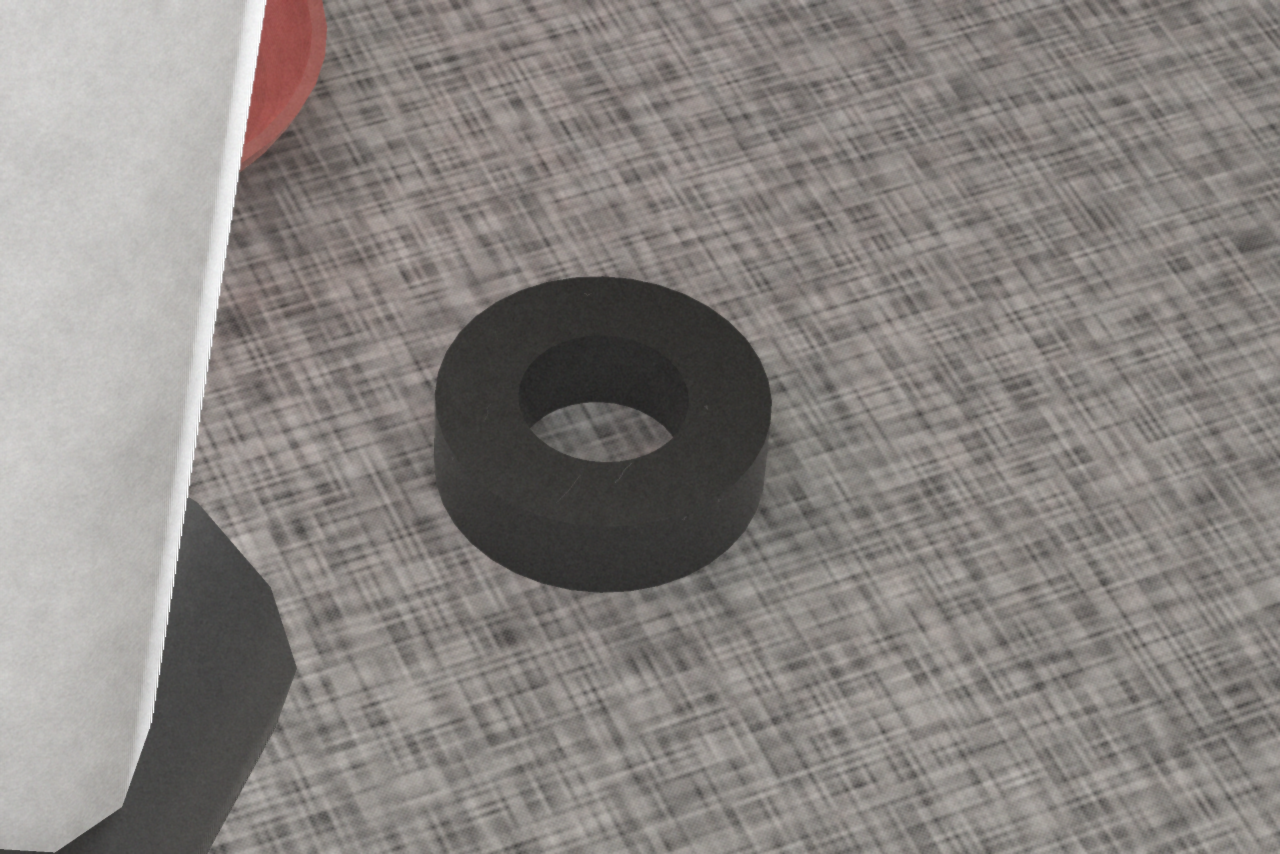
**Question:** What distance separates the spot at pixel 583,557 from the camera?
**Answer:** 69.5 centimetres.

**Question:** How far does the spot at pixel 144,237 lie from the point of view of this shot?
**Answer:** 41.1 centimetres.

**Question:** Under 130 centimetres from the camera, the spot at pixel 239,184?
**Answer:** Yes.

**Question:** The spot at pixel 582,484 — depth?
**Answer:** 69.5 centimetres.

